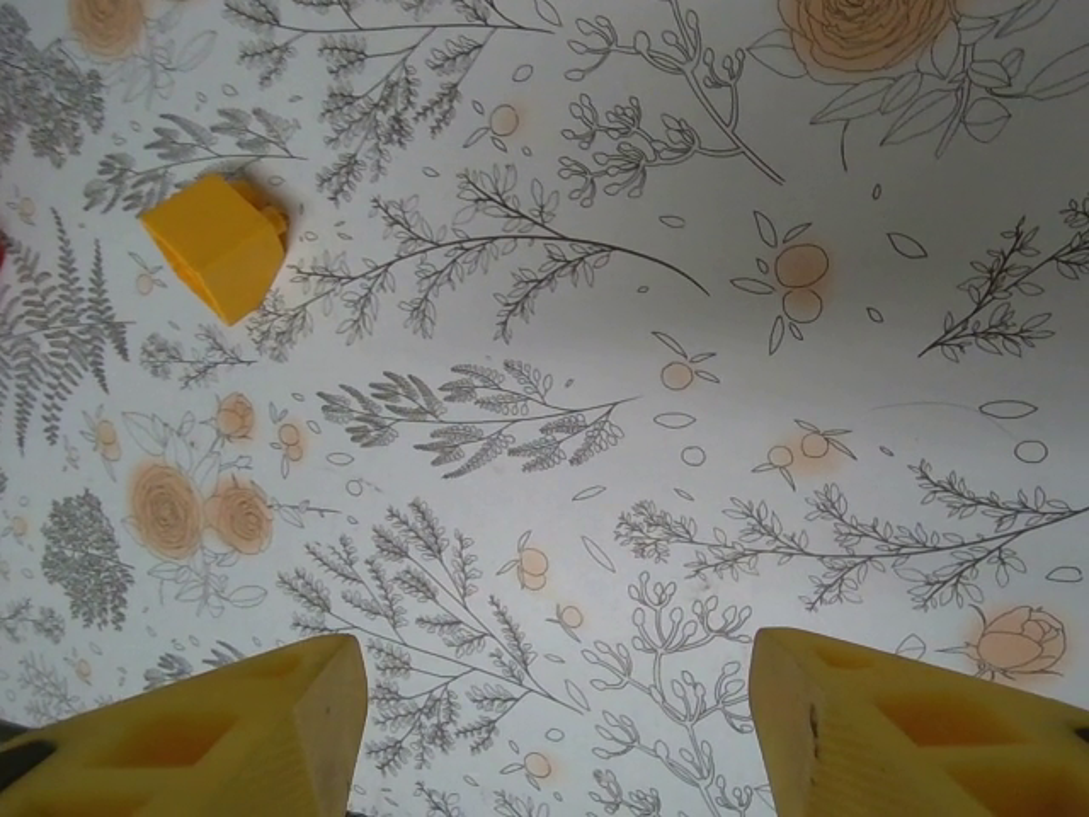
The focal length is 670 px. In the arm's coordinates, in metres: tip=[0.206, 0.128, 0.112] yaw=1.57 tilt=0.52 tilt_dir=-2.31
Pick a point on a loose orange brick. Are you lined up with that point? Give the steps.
Loose orange brick: pixel (218, 252)
Spot straight below the gripper: (693, 501)
Error right in the picture ≈ -0.143 m
Error up in the picture ≈ 0.074 m
Picture right, in the arm's axes = (cos(yaw), sin(yaw)) = (cos(1.57), sin(1.57)) = (0.001, 1.000)
Picture up, in the arm's axes = (-sin(yaw), cos(yaw)) = (-1.000, 0.001)
Move = error right · picture right + error up · picture up = -0.143 · (0.001, 1.000) + 0.074 · (-1.000, 0.001) = (-0.074, -0.143) m
Goal = tip + move = (0.206, 0.128) + (-0.074, -0.143) = (0.132, -0.015) m
Distance to move = √((-0.074)² + (-0.143)²) = 0.161 m
Lined up (within 0.02 m)? 0.161 ≥ 0.02, so no
